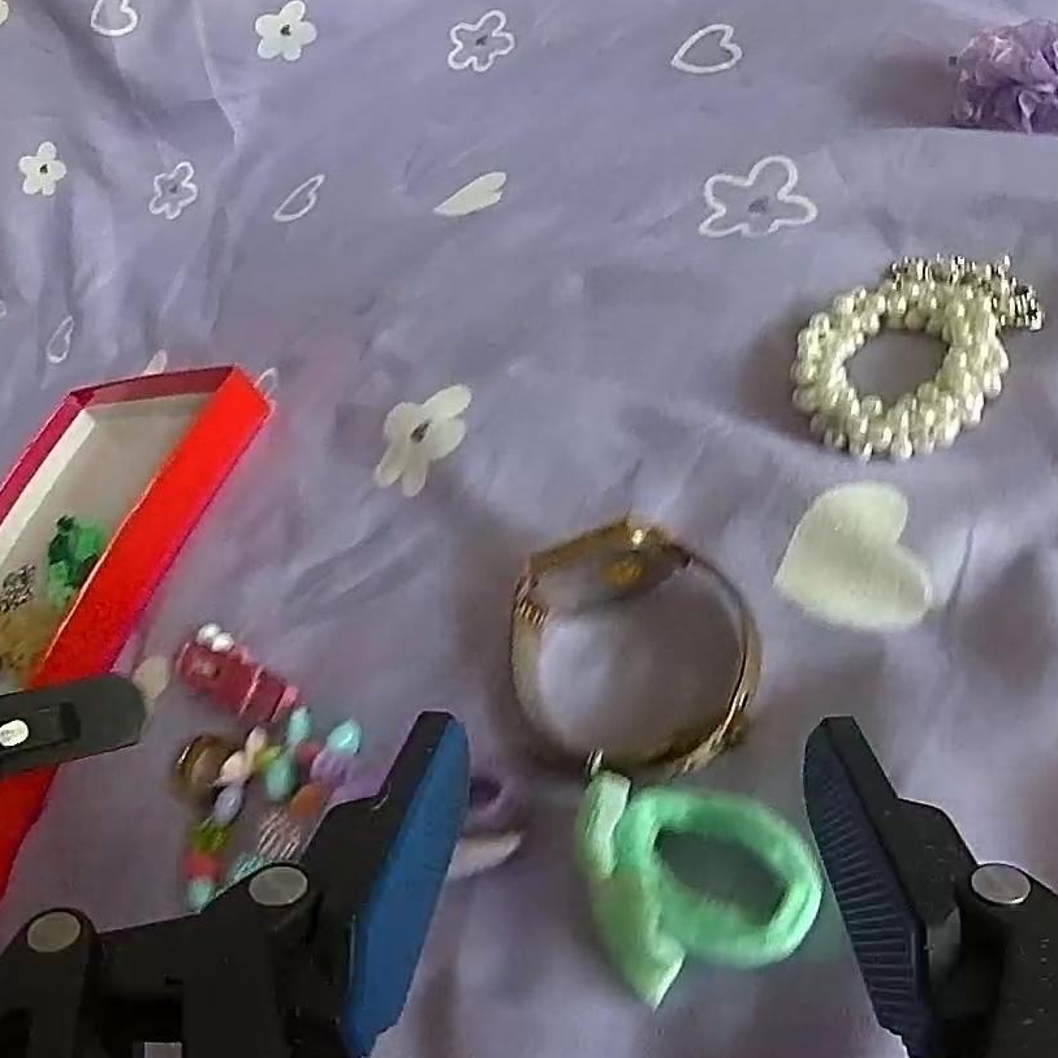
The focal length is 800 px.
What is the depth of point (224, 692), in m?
0.224
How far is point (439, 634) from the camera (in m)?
0.210
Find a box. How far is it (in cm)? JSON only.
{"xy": [138, 457], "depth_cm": 36.0}
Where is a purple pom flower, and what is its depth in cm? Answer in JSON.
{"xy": [1041, 74], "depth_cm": 23.3}
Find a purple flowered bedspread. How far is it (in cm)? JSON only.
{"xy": [470, 74], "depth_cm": 41.0}
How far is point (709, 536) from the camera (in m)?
0.195
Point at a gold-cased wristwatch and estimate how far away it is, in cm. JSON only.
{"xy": [614, 562], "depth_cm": 19.1}
